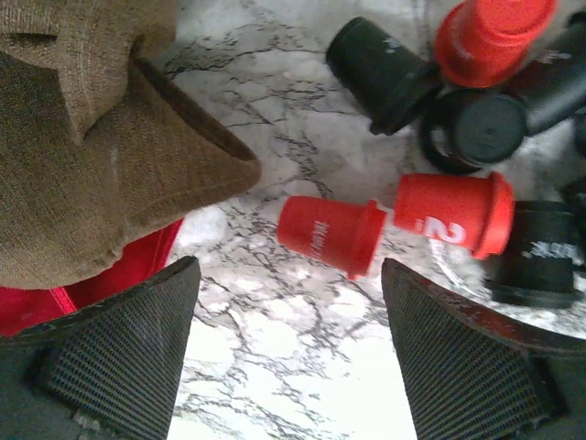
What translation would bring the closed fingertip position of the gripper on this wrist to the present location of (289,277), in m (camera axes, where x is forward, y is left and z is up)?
(0.036, -0.005, -0.011)

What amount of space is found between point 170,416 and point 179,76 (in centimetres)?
15.1

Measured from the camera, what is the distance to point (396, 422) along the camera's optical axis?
0.190 m

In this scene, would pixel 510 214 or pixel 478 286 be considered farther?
pixel 478 286

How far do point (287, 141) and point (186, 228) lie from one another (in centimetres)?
7.0

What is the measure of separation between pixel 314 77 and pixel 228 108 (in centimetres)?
4.5

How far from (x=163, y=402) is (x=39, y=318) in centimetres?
13.4

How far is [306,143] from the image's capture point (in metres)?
0.174

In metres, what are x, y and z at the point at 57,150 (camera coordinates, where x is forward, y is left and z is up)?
(0.174, 0.115, 0.034)

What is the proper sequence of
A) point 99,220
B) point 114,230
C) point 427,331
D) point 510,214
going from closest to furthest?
point 427,331, point 510,214, point 114,230, point 99,220

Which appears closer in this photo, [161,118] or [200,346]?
[161,118]

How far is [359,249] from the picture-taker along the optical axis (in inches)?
5.60

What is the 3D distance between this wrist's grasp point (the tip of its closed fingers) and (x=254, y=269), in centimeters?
4.2

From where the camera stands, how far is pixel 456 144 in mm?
127

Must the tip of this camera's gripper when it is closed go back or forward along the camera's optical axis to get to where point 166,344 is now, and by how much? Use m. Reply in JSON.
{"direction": "back", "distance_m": 0.038}

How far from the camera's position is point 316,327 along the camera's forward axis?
18.8 cm

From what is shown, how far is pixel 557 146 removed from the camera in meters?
0.157

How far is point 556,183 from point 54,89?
0.770 feet

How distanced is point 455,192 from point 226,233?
0.111 m

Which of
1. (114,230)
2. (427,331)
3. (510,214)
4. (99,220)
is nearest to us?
(427,331)

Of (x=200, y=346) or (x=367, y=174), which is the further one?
(x=200, y=346)

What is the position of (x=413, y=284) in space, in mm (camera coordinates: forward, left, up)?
(109, -37, -19)

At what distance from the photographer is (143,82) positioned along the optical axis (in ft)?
0.501

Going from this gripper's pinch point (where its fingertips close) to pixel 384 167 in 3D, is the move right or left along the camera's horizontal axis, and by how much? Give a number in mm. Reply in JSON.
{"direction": "right", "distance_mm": 49}

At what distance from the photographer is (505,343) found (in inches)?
2.54

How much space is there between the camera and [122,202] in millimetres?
148

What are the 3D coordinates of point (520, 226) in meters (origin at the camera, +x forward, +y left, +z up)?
(0.142, -0.091, -0.002)
